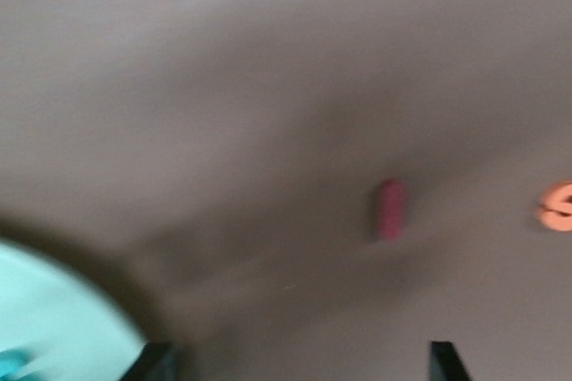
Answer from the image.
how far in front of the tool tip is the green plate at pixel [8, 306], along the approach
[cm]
4.4

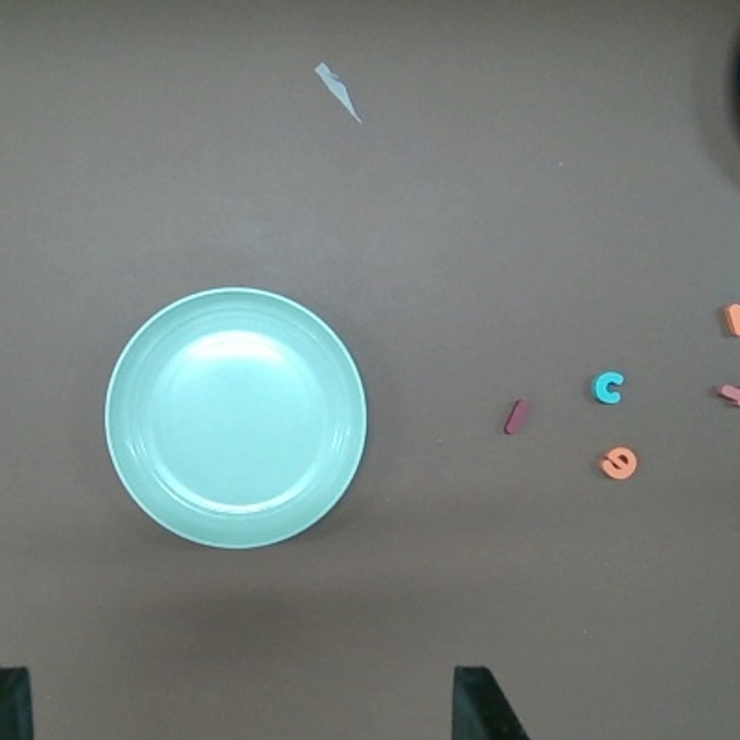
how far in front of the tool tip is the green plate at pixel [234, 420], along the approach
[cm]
39.7

